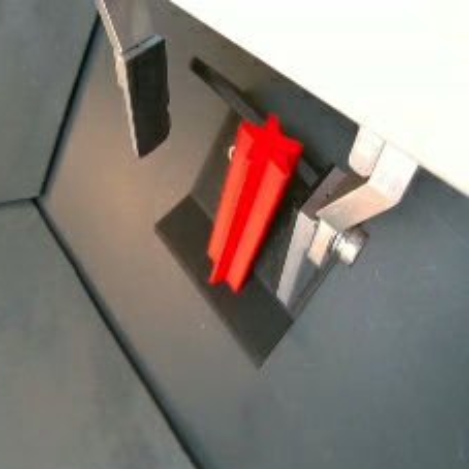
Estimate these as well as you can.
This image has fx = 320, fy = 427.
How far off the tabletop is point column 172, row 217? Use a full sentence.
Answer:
Point column 172, row 217 is 26 mm above the tabletop.
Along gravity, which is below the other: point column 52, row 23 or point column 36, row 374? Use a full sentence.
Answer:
The one that's lower is point column 52, row 23.
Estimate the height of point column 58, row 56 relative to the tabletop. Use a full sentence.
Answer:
Measured up from the tabletop, point column 58, row 56 is at 21 mm.
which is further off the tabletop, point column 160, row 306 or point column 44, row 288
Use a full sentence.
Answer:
The one that's higher is point column 44, row 288.
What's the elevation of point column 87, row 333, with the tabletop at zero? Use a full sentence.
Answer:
Point column 87, row 333 is 23 mm above the tabletop.
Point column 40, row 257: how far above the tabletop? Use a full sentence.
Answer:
Relative to the tabletop, the height of point column 40, row 257 is 23 mm.
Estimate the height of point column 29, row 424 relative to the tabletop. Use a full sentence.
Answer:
Point column 29, row 424 is 81 mm above the tabletop.
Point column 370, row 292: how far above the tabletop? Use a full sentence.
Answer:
Relative to the tabletop, the height of point column 370, row 292 is 0 mm.
